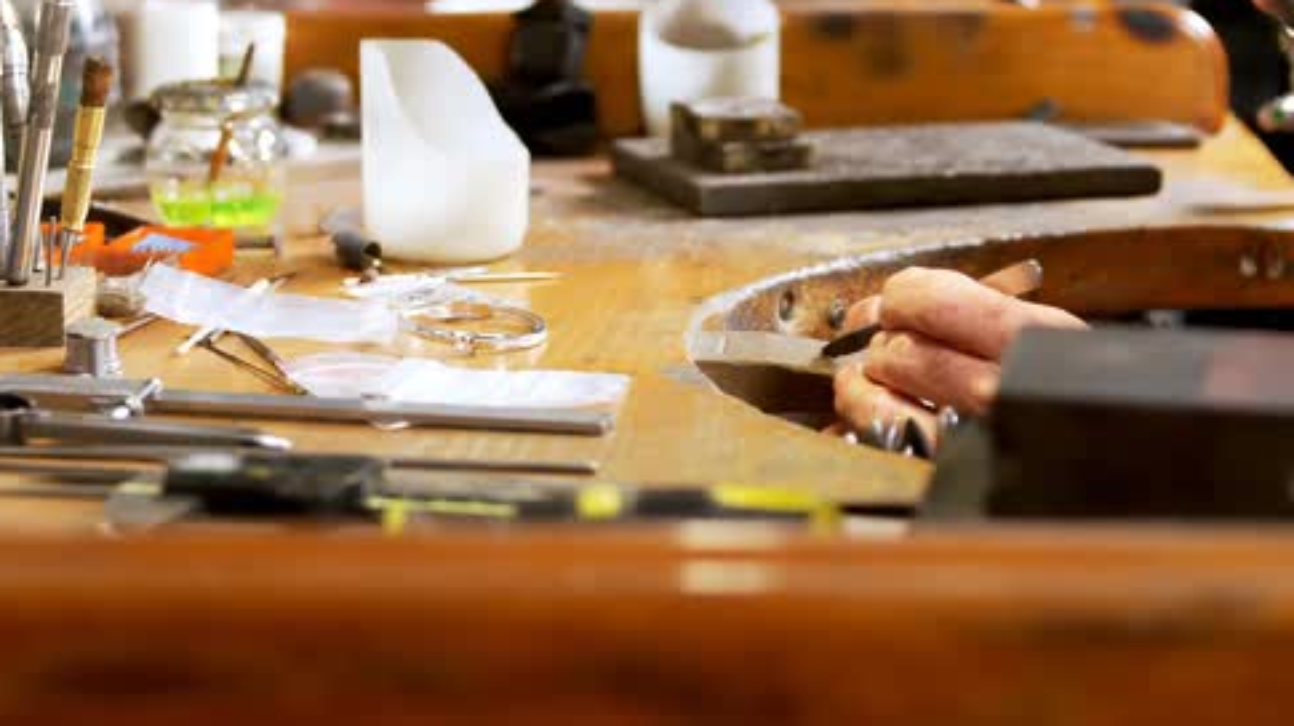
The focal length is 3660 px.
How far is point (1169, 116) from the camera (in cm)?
209.9
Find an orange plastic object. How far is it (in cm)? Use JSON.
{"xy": [156, 249], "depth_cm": 166.8}
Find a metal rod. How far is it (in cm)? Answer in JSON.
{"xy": [41, 124], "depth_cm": 150.7}
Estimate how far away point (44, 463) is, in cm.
134.4
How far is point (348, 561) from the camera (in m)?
1.041
